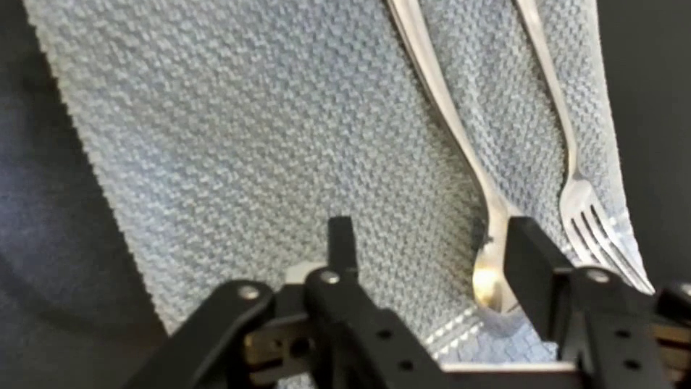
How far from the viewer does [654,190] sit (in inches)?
10.70

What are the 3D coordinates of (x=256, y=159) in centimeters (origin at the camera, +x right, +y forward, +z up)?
(-2.9, 17.3, 1.1)

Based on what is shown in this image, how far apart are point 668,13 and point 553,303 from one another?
0.200 m

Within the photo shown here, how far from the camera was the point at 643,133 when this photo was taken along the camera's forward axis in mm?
263

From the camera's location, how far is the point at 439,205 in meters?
0.207

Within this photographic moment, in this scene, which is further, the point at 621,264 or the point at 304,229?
the point at 621,264

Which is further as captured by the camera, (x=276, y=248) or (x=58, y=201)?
(x=276, y=248)

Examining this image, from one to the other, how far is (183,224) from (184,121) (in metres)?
0.032

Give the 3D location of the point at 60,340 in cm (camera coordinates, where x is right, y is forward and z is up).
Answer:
(-8.8, 16.2, -4.5)

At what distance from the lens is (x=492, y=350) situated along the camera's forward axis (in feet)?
0.749

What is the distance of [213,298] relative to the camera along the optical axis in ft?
0.378

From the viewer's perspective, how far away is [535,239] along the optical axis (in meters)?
0.149

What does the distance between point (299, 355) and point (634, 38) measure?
22.7cm

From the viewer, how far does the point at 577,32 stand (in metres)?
0.224

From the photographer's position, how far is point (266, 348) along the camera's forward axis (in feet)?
0.374

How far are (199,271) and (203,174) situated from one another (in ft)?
0.100

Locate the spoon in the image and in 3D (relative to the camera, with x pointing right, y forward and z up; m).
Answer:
(429, 64), at (0.031, 0.196, 0.048)

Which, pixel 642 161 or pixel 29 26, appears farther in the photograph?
pixel 642 161
